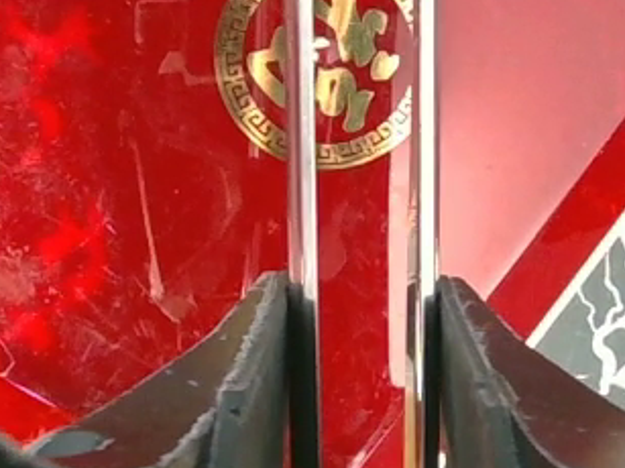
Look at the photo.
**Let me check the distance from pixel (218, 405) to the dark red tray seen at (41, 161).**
They're about 4.8 inches apart.

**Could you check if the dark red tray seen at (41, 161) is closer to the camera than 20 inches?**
Yep.

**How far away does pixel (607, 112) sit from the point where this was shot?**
The depth is 8.1 inches.

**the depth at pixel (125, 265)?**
Around 7.9 inches.

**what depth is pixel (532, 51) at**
The depth is 7.8 inches.

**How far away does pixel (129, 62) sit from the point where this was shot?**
Estimated at 7.4 inches.

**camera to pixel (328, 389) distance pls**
It's roughly 8.5 inches from the lens.

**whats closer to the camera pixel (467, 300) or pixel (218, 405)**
The nearer one is pixel (218, 405).

